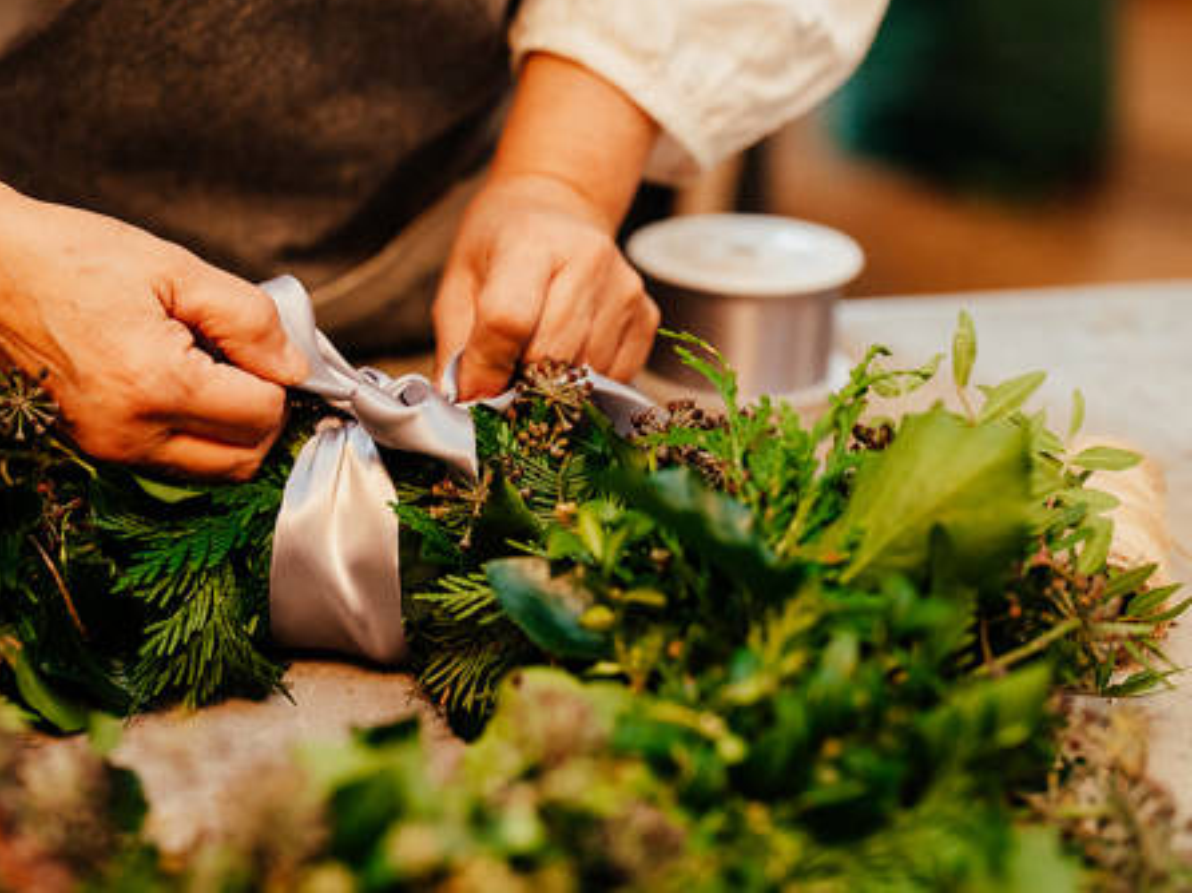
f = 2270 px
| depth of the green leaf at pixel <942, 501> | 59.9 cm |
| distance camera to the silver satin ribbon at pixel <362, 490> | 67.2 cm |
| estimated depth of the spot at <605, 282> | 77.6 cm |
